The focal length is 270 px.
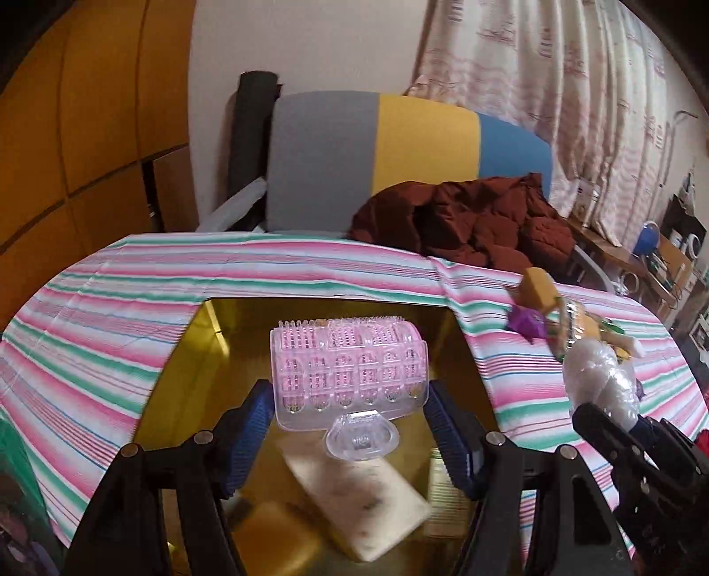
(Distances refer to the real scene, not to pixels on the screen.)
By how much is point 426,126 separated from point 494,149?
0.273 meters

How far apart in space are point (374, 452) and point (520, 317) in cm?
32.5

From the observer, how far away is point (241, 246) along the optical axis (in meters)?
0.462

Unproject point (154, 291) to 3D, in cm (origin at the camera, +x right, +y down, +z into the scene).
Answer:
(-32.0, -0.1, 35.2)

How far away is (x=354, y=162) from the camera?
88.2cm

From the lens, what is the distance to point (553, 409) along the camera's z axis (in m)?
0.231

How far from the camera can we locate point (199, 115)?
3.189 ft

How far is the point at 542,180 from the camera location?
874 millimetres

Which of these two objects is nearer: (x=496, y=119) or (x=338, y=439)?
(x=338, y=439)

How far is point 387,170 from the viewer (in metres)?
0.886

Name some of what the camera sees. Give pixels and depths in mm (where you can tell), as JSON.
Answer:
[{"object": "open gold box", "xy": [221, 355], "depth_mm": 273}, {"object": "cream packet", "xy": [368, 501], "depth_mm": 120}, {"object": "brown jacket", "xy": [465, 222], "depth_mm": 892}, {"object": "clear spiked clip", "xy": [350, 364]}]

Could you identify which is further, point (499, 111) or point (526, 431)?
point (499, 111)

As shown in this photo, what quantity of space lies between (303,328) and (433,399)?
0.205 ft

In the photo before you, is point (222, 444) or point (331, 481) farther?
point (331, 481)

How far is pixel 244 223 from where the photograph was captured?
3.183 ft

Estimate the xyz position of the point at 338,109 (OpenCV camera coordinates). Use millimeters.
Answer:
(-52, -640, 822)

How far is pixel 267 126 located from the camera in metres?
0.905

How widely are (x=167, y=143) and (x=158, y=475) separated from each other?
1307 mm
